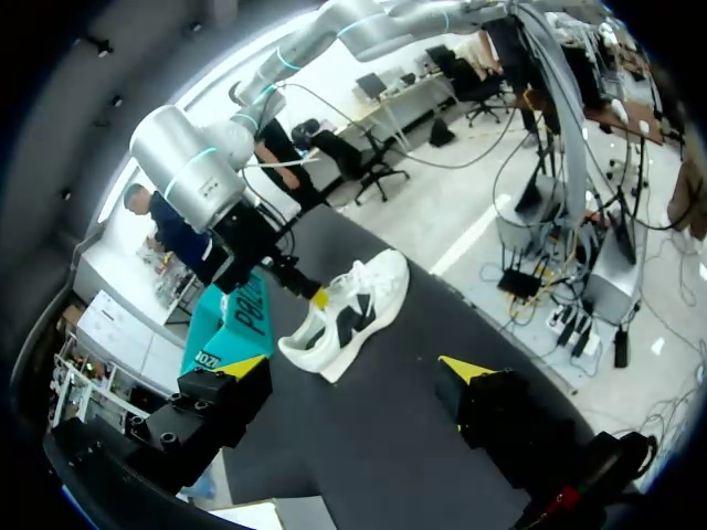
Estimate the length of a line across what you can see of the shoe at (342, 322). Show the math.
Actual size ≈ 27.5 cm
Edges: (299, 368), (404, 257)
Size in pixels = √((404 - 299)² + (368 - 257)²) = 153 px
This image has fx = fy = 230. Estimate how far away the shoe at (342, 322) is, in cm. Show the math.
Distance from the camera = focal length × actual size / size in pixels = 230 × 27.5 / 153 = 41.3 cm
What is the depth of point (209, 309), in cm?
83.3
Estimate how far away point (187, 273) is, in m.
2.773
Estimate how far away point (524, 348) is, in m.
0.725
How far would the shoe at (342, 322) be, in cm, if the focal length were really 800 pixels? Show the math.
Distance from the camera = focal length × actual size / size in pixels = 800 × 27.5 / 153 = 143.8 cm
